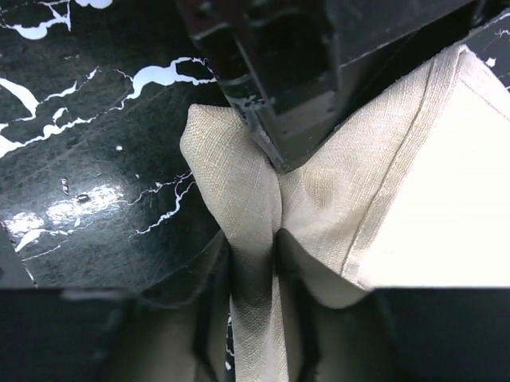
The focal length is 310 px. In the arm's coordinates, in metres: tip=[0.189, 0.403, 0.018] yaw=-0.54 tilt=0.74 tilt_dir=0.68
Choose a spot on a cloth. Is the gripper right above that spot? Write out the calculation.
Cloth: at (401, 202)
Spot straight below the gripper: (254, 235)
Offset right in the image ≈ 0.078 m
Offset up in the image ≈ 0.012 m
Image right, in the arm's axes = (cos(yaw), sin(yaw)) = (cos(-0.54), sin(-0.54)) = (0.858, -0.514)
Image up, in the arm's axes = (-sin(yaw), cos(yaw)) = (0.514, 0.858)
Move = offset right × image right + offset up × image up = 0.078 × (0.858, -0.514) + 0.012 × (0.514, 0.858) = (0.073, -0.030) m
Target = tip + move = (0.189, 0.403) + (0.073, -0.030) = (0.262, 0.373) m
Distance to move = √(0.073² + (-0.030)²) = 0.079 m
Lined up (within 0.02 m)? 0.079 ≥ 0.02, so no
